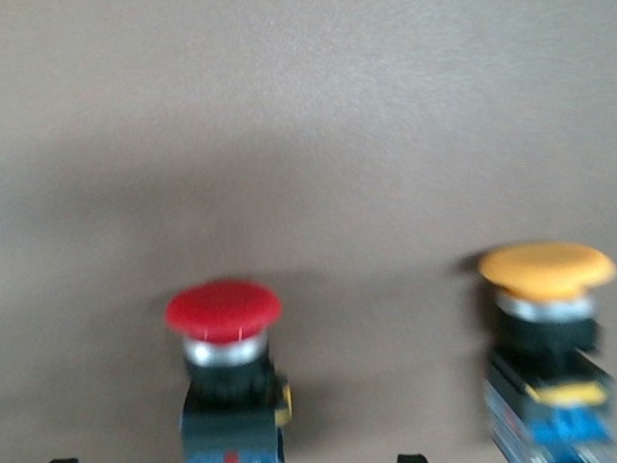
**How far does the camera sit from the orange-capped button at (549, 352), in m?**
0.179 m

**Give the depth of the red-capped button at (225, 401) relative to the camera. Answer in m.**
0.180 m

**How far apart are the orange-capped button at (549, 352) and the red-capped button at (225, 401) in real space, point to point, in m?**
0.109 m

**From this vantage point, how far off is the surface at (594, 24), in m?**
0.190 m

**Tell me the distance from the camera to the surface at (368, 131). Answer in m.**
0.191 m

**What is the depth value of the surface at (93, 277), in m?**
0.193 m

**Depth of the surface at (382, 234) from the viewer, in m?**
0.197 m

